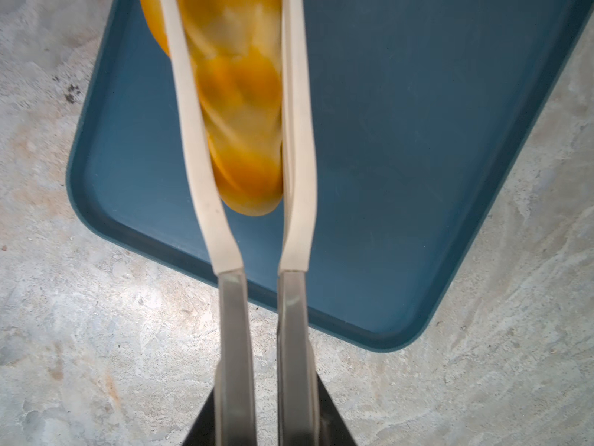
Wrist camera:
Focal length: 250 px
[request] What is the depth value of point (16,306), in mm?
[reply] about 152 mm
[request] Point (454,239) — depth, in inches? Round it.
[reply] about 8 in
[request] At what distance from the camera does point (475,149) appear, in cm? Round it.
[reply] about 20 cm
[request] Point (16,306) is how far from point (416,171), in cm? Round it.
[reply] about 30 cm
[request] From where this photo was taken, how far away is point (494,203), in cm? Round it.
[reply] about 21 cm
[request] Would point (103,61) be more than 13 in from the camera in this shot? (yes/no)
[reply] no
